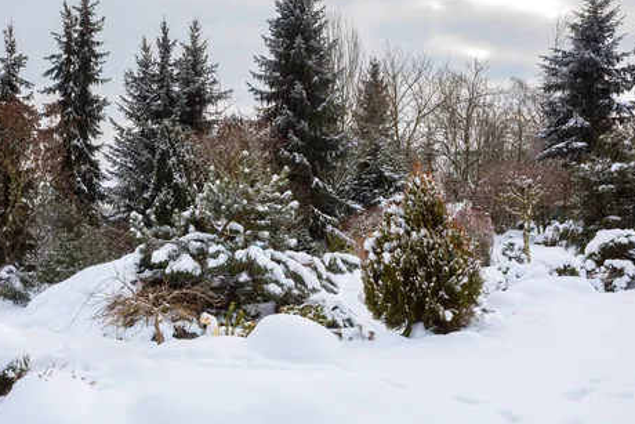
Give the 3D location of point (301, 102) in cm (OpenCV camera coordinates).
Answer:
(-57, -384, 1641)

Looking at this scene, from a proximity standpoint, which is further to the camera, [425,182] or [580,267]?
[580,267]

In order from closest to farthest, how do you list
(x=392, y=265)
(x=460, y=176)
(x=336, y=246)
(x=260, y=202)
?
(x=392, y=265)
(x=260, y=202)
(x=336, y=246)
(x=460, y=176)

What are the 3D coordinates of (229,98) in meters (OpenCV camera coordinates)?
(-3.54, -4.55, 18.56)

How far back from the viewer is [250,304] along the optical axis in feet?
21.1

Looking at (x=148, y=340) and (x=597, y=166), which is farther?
(x=597, y=166)

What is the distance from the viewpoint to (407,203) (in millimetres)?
5462

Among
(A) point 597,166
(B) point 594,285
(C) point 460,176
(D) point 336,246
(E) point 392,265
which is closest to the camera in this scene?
(E) point 392,265

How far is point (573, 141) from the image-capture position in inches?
784

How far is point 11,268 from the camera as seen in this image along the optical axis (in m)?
12.8

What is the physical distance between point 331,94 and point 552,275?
10606mm

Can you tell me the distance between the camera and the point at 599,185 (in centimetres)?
976

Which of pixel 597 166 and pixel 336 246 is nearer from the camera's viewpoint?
pixel 597 166

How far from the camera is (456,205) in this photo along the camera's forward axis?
59.8ft

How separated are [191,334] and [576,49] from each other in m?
21.0

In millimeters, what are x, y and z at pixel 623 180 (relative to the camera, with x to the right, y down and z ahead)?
(5898, -619, 9490)

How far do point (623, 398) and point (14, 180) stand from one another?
1649cm

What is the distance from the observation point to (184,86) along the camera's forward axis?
18087 millimetres

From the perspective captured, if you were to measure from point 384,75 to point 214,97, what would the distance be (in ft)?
33.8

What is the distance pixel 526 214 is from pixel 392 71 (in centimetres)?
1307

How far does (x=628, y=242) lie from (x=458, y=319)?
449cm

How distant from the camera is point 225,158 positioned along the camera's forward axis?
45.6 ft

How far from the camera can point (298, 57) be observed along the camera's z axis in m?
16.4
